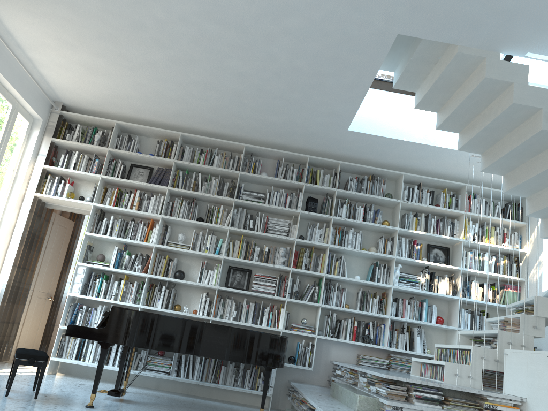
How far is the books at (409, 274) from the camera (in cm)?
605.8
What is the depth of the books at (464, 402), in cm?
371.9
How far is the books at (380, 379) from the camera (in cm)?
408.8
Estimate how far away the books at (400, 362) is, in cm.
577.8
